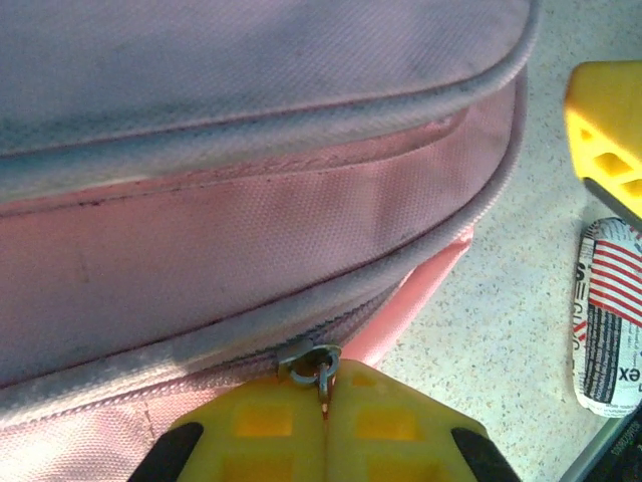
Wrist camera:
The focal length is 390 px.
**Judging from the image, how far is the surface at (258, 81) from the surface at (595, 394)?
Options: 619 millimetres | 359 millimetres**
359 millimetres

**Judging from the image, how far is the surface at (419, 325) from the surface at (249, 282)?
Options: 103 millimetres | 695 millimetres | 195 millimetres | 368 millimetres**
195 millimetres

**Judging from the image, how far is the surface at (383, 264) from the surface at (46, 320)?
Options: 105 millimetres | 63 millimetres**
63 millimetres

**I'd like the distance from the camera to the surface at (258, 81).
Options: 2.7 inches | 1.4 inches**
2.7 inches

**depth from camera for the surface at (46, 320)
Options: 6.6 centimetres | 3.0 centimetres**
6.6 centimetres

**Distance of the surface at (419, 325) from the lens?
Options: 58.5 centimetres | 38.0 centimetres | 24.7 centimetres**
24.7 centimetres

